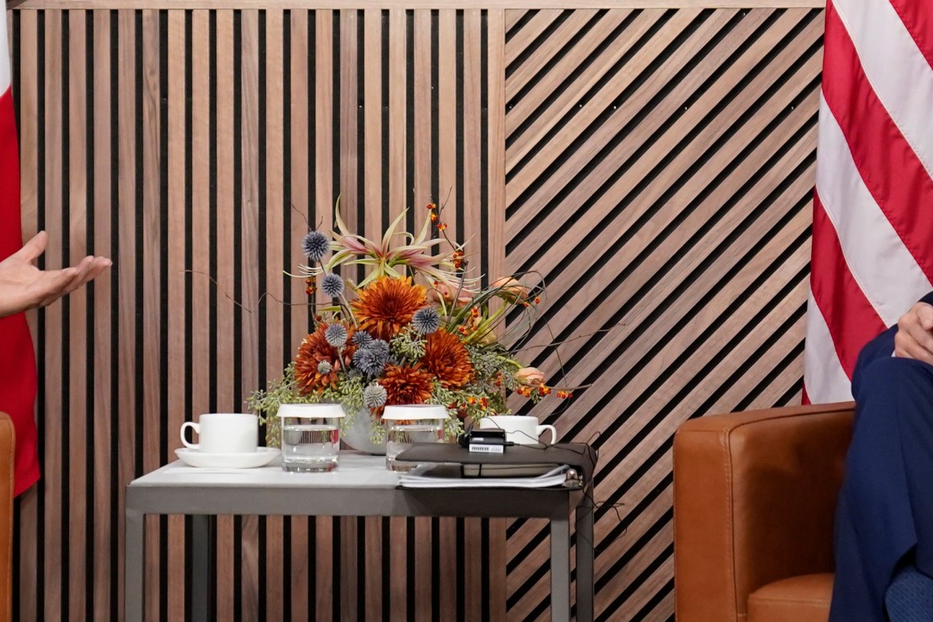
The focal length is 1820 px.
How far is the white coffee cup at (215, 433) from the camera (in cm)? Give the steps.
Edge pixels: (182, 426), (258, 426)
Real size ≈ 11.6 cm
Apparent size = 258 - 182 = 76 px
Depth = focal length * real size / apparent size = 1820 * 11.6 / 76 = 277.8 cm
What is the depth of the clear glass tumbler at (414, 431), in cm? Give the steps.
Edge pixels: (407, 404), (407, 471)
Real size ≈ 10.4 cm
Apparent size = 471 - 404 = 67 px
Depth = focal length * real size / apparent size = 1820 * 10.4 / 67 = 282.5 cm
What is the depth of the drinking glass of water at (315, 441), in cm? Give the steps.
Edge pixels: (311, 403), (311, 471)
Real size ≈ 10.5 cm
Apparent size = 471 - 403 = 68 px
Depth = focal length * real size / apparent size = 1820 * 10.5 / 68 = 281.0 cm
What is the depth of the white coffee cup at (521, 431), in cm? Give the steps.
Edge pixels: (478, 427), (555, 429)
Real size ≈ 12.2 cm
Apparent size = sqrt((555 - 478)^2 + (429 - 427)^2) = 77 px
Depth = focal length * real size / apparent size = 1820 * 12.2 / 77 = 288.4 cm
